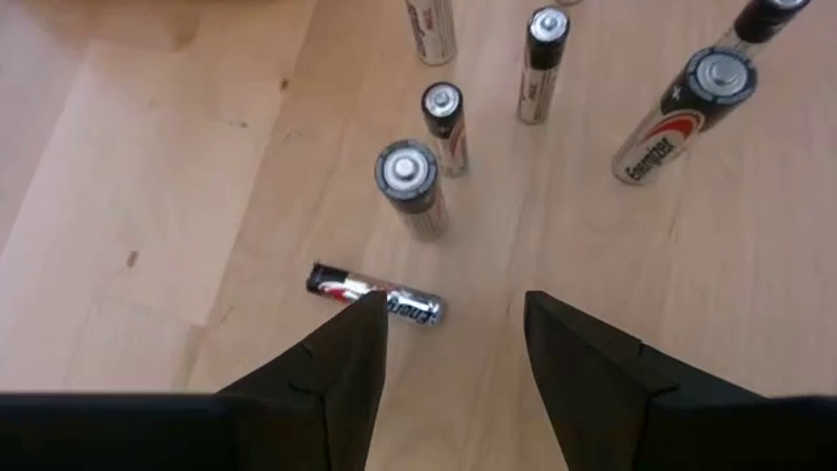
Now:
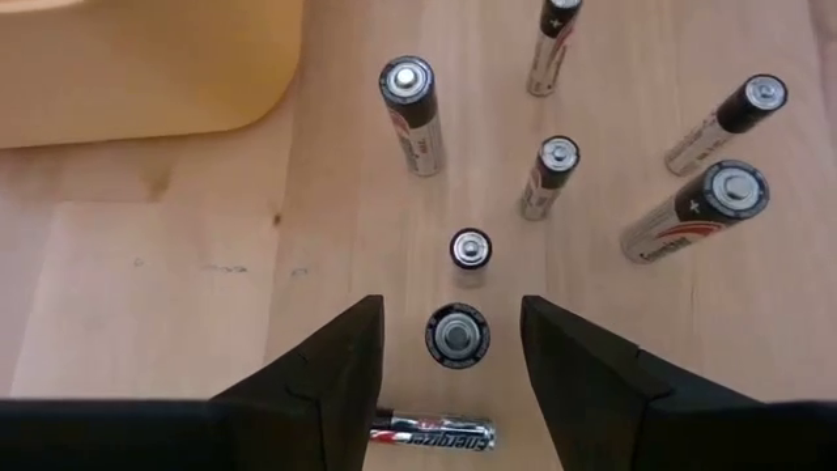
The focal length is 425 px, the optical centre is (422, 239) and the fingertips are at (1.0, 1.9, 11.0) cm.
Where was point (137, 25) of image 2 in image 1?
out of view
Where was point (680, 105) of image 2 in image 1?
[713, 19]
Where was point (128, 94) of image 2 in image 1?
out of view
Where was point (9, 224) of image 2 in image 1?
[46, 55]
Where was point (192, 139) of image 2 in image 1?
out of view
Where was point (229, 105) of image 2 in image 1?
out of view
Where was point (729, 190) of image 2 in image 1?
[714, 75]
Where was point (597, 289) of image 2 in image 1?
[578, 206]
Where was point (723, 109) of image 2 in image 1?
[745, 12]
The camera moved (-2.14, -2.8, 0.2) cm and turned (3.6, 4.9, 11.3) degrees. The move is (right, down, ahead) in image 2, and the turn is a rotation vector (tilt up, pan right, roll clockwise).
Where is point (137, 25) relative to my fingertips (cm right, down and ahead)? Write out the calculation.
Same point in image 1: out of view, so can't triangulate
Estimated depth ≈ 9.4 cm
Right of the camera = (x − centre x) × depth / focal length = (137 − 422) × 9.4 / 425 = -6.3 cm
Down from the camera = (y − centre y) × depth / focal length = (25 − 239) × 9.4 / 425 = -4.7 cm
Offset = (right, down, depth) − fingertips = (-6.3, -4.7, 9.4) − (1.0, 1.9, 11.0) = (-7.3, -6.6, -1.6) cm
Between the fingers? no
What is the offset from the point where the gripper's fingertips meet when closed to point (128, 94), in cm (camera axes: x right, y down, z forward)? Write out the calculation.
Same point in image 1: out of view, so can't triangulate
Estimated depth ≈ 12.2 cm
Right of the camera = (x − centre x) × depth / focal length = (128 − 422) × 12.2 / 425 = -8.4 cm
Down from the camera = (y − centre y) × depth / focal length = (94 − 239) × 12.2 / 425 = -4.2 cm
Offset = (right, down, depth) − fingertips = (-8.4, -4.2, 12.2) − (1.0, 1.9, 11.0) = (-9.4, -6.1, 1.2) cm
Between the fingers? no
